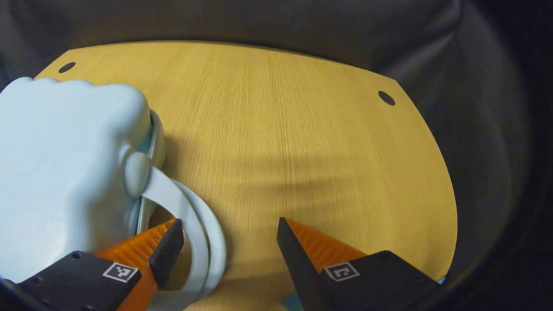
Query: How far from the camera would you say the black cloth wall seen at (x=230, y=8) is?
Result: 26.6 centimetres
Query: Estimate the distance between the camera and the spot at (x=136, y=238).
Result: 9.3 centimetres
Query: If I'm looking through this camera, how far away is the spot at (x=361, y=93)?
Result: 39.9 centimetres
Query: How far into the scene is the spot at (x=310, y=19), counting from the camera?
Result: 31.0 centimetres
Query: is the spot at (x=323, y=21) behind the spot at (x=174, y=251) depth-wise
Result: yes
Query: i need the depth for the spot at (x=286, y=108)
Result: 30.8 centimetres
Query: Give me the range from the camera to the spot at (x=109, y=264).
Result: 5.3 centimetres
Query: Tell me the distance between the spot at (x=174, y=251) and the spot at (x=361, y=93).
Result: 45.2 centimetres
